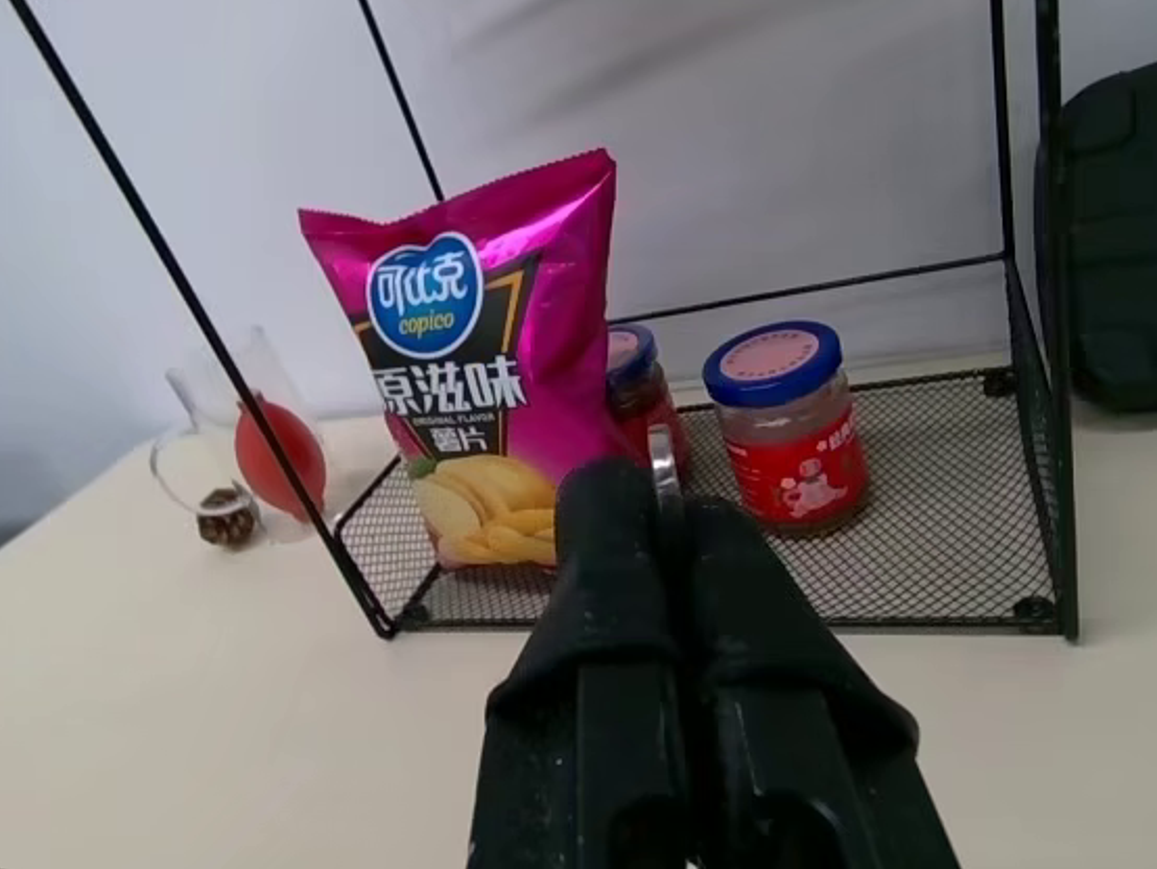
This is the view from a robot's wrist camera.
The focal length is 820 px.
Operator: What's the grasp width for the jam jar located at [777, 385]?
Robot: The jam jar located at [777, 385]: about 5.5 cm.
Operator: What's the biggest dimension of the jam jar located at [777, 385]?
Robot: around 9.6 cm
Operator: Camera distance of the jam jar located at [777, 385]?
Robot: Looks like 33.9 cm.
